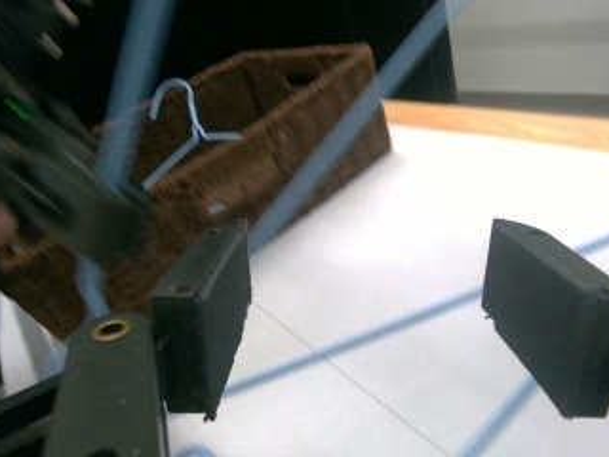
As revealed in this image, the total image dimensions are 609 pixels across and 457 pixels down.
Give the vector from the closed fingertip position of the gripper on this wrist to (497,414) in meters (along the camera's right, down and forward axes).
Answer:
(0.088, 0.094, 0.104)

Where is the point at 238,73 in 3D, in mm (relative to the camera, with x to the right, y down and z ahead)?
(-93, -223, 599)

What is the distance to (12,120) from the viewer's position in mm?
172

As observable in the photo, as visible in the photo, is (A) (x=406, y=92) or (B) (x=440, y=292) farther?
(A) (x=406, y=92)

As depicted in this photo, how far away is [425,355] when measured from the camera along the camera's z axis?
0.850 feet

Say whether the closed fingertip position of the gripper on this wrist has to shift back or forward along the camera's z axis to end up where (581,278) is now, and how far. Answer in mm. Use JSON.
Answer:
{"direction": "back", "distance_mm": 43}

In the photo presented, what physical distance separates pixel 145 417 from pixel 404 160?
433mm

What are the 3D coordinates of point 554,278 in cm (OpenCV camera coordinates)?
(4.6, 0.9, 7.3)

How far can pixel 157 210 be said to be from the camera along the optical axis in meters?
0.330

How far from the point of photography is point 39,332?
0.425m

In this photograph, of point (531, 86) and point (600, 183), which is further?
point (531, 86)

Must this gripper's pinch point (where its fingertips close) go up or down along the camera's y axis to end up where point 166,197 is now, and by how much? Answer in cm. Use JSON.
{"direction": "up", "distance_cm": 3.1}

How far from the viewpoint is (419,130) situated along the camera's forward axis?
495 mm

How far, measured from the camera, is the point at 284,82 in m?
0.553

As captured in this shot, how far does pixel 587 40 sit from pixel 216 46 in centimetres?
127.9

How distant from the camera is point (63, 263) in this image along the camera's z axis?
0.304 meters

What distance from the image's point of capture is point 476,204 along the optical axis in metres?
0.353

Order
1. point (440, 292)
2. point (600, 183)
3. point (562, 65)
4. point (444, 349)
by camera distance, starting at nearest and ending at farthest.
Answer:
point (444, 349) < point (440, 292) < point (600, 183) < point (562, 65)

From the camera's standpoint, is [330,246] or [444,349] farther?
[330,246]

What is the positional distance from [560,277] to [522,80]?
1.885 metres

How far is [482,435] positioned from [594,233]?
6.86 inches

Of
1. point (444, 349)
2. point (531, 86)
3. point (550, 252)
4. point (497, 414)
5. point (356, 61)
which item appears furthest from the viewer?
point (531, 86)

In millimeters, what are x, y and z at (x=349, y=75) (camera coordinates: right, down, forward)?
(45, -151, 406)

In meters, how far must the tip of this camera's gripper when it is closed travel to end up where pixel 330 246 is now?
0.267

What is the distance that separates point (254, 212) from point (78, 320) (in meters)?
0.165

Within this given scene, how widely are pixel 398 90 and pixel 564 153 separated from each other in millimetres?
1298

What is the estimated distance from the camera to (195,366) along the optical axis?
0.071m
